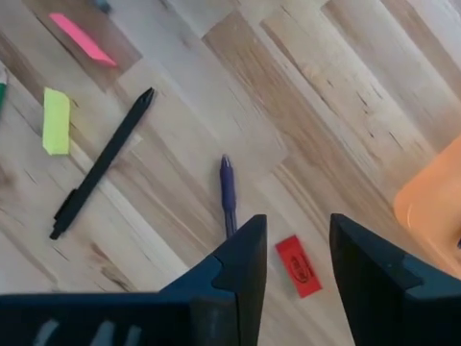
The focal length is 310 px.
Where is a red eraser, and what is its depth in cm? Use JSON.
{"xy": [298, 266], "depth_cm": 25.9}
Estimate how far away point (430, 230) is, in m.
0.27
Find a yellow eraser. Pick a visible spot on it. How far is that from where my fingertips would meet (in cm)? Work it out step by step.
Where the fingertips would meet: at (303, 227), depth: about 10.9 cm
Yellow eraser: at (57, 119), depth: about 23.8 cm
Forward = object depth - fingertip depth = 23.8 - 10.9 = 12.9 cm
Right of the fingertips: about -17.7 cm
Down from the fingertips: about -6.0 cm
Total distance = sqrt(forward^2 + right^2 + down^2) = sqrt(12.9^2 + (-17.7)^2 + (-6.0)^2) = 22.7 cm
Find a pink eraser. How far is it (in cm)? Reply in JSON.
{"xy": [83, 39], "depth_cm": 22.9}
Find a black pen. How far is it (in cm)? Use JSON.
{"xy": [105, 163], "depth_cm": 24.9}
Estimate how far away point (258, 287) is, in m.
0.08
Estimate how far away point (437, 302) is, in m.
0.05
